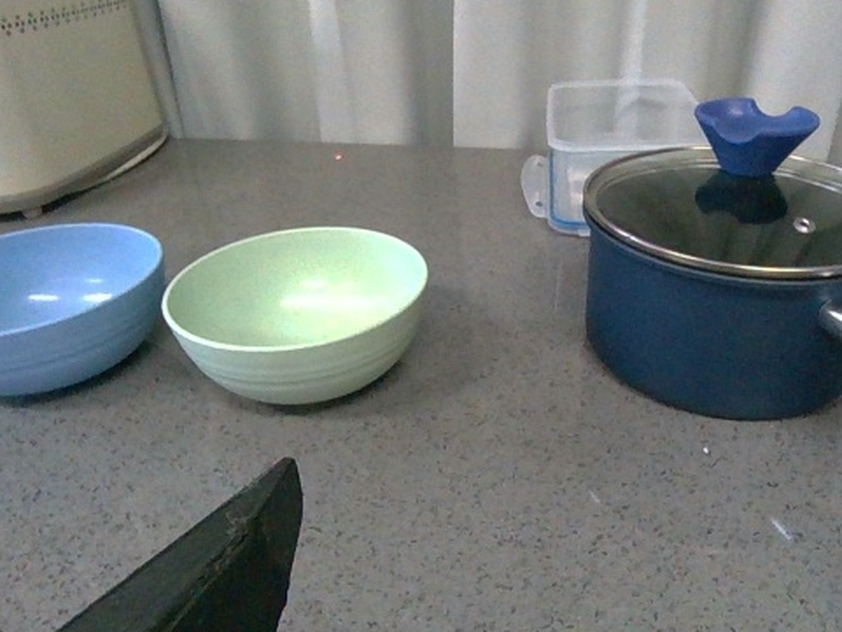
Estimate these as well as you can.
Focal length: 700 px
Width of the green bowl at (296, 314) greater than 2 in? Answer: yes
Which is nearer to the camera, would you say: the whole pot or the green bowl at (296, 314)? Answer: the whole pot
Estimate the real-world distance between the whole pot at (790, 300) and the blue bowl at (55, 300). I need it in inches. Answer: 16.3 in
